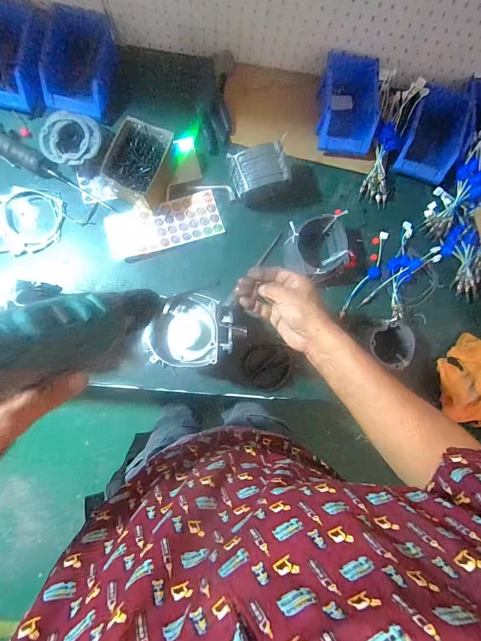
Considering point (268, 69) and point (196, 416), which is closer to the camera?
point (268, 69)

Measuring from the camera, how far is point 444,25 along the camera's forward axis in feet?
1.957

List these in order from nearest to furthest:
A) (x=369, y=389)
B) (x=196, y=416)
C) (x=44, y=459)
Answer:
(x=369, y=389) → (x=196, y=416) → (x=44, y=459)

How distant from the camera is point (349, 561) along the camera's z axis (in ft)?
0.615

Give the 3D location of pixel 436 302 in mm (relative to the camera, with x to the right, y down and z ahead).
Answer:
(466, -43, 744)

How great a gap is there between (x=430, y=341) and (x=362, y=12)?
0.681 meters

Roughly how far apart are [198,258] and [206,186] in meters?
0.166

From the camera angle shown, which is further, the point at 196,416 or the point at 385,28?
the point at 196,416

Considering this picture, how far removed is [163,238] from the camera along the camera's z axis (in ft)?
2.269

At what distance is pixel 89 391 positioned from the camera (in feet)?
4.411

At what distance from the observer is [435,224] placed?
2.371 feet

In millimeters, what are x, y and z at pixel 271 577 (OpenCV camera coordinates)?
(18, 152, 185)

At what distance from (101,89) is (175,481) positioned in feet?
2.512

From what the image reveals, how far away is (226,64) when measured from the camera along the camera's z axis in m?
0.699

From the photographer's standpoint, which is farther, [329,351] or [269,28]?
[269,28]

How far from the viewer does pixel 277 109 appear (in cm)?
70.6

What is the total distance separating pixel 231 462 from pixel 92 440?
1.314m

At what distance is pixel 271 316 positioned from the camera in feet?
1.546

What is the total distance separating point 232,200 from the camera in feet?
2.301

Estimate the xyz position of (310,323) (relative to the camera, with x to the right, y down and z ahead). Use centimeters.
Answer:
(8.9, 0.3, 39.9)

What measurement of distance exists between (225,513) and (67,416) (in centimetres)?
134.7

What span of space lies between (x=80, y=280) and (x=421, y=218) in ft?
2.628

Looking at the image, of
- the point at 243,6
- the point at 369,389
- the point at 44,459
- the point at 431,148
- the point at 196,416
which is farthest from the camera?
the point at 44,459
